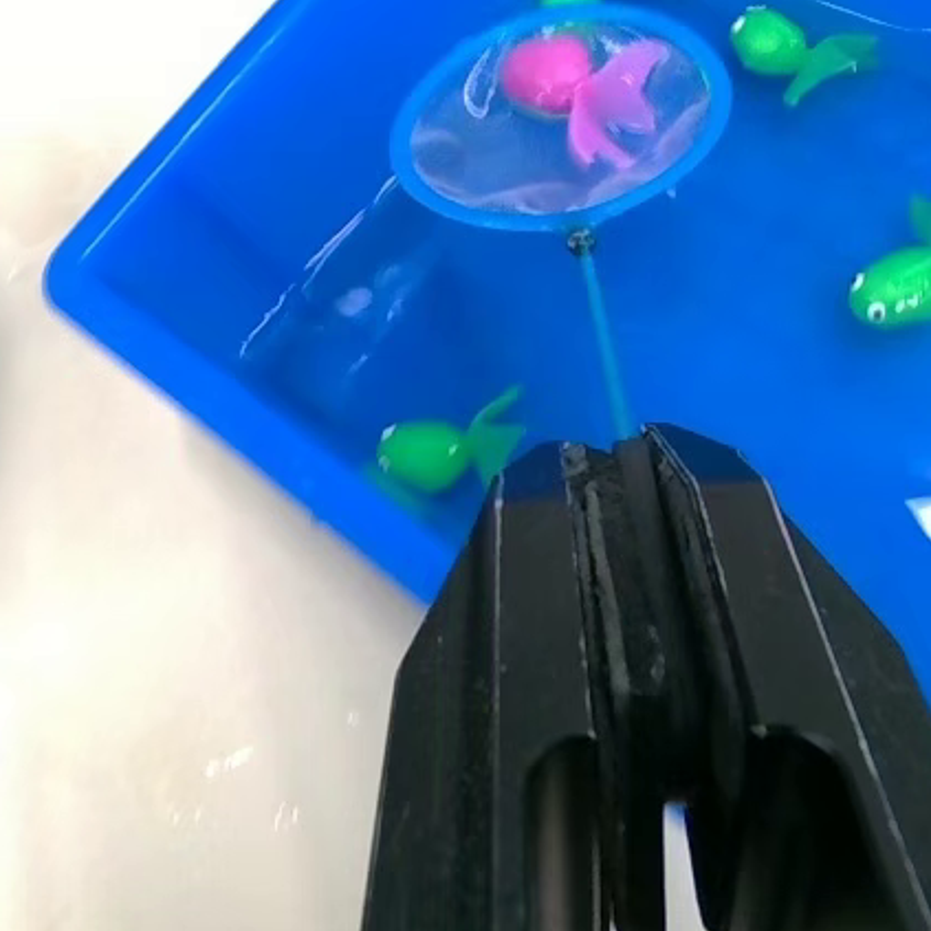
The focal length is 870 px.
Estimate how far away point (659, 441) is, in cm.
8.4
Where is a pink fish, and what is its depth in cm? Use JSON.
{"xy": [549, 78], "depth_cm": 18.9}
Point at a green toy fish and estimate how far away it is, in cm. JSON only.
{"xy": [769, 45], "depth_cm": 22.9}
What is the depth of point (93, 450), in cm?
25.8
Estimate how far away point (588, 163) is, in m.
0.184
